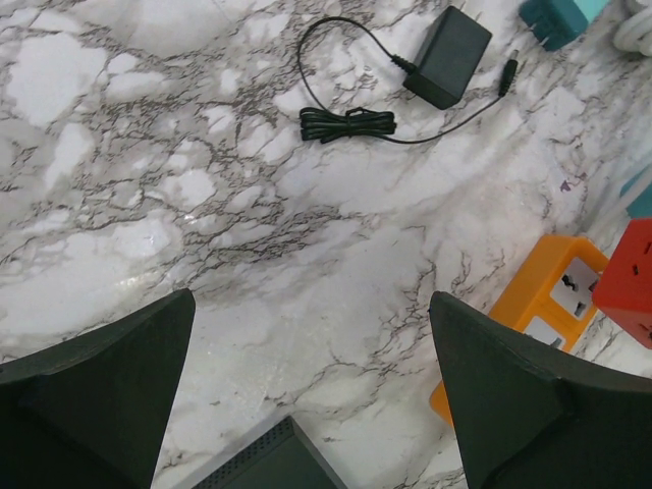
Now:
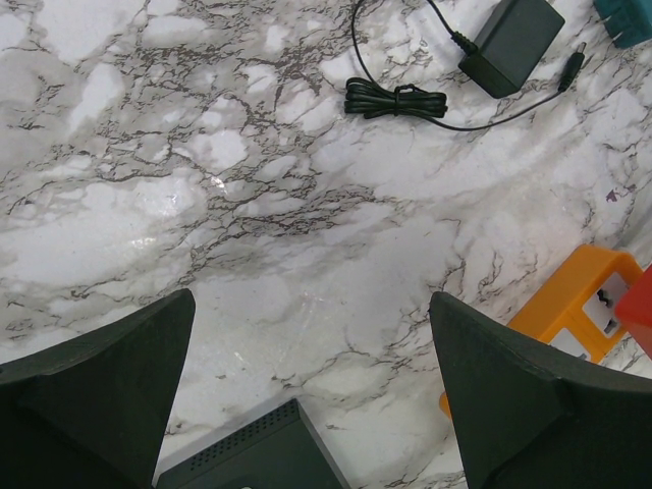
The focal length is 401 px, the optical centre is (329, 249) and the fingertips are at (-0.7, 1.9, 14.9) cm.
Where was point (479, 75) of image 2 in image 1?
[423, 91]
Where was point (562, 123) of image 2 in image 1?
[508, 125]
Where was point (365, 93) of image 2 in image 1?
[317, 120]
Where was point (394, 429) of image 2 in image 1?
[390, 434]
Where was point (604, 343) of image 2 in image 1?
[576, 326]
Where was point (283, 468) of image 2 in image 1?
[284, 485]
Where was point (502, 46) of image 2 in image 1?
[438, 63]
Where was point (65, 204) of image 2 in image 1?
[49, 256]
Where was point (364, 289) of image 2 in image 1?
[342, 303]
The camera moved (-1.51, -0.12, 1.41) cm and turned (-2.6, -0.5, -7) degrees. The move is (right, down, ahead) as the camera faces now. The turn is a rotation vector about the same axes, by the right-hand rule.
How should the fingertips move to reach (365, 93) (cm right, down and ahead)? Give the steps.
Same point in image 1: (317, 120)
Lens distortion: small
Without the rotation = (317, 120) rotated by (2.6, 0.5, 7) degrees = (338, 99)
Disparity in x = 338 − 365 = -27 px
Pixels from centre = 338 − 329 = 9 px
Depth = (focal length × move right − pixels from centre × move ahead) ÷ disparity = (401 × (-1.51) − 9 × 1.41) ÷ (-27) = (-605.51 − 12.69) ÷ (-27) = -618.2 ÷ (-27) = 22.9 cm
Right of the camera = (x − centre x) × depth ÷ focal length = (365 − 329) × 22.9 ÷ 401 = 2.1 cm
Down from the camera = (y − centre y) × depth ÷ focal length = (93 − 249) × 22.9 ÷ 401 = -8.9 cm
Offset = (right, down, depth) − fingertips = (2.1, -8.9, 22.9) − (-0.7, 1.9, 14.9) = (2.8, -10.8, 8.0) cm
Between the fingers? no
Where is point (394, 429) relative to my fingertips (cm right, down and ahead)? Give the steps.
Same point in image 1: (390, 434)
Lens distortion: small
Without the rotation = (390, 434) rotated by (2.6, 0.5, 7) degrees = (371, 419)
Disparity in x = 371 − 394 = -23 px
Pixels from centre = 371 − 329 = 42 px
Depth = (focal length × move right − pixels from centre × move ahead) ÷ disparity = (401 × (-1.51) − 42 × 1.41) ÷ (-23) = (-605.51 − 59.22) ÷ (-23) = -664.73 ÷ (-23) = 28.9 cm
Right of the camera ≈ 4.8 cm
Down from the camera ≈ 13.1 cm
Offset = (right, down, depth) − fingertips = (4.8, 13.1, 28.9) − (-0.7, 1.9, 14.9) = (5.5, 11.2, 14.0) cm
Between the fingers? no
